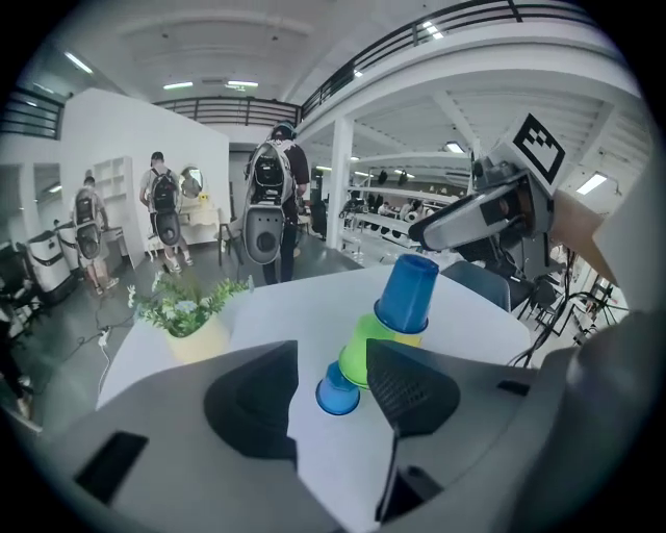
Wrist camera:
Query: Does the small blue cup at <336, 389> lie farther from the camera than point <223, 265>?
Result: no
Query: Does point <334, 181> lie farther from the camera than point <305, 391>?
Result: yes
Query: Does point <303, 358> lie farther from the camera than point <221, 155>?
Result: no
Query: Does point <370, 165> lie farther from the camera than point <338, 205>?
Result: no
